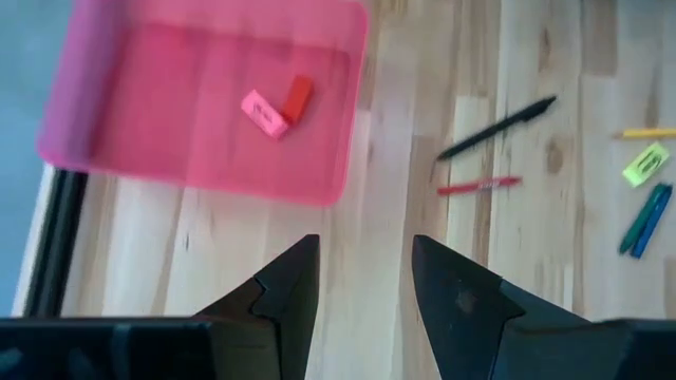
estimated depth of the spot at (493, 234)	34.2 cm
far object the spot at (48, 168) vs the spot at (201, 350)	The spot at (48, 168)
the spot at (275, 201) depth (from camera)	33.9 cm
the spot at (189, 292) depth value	32.4 cm
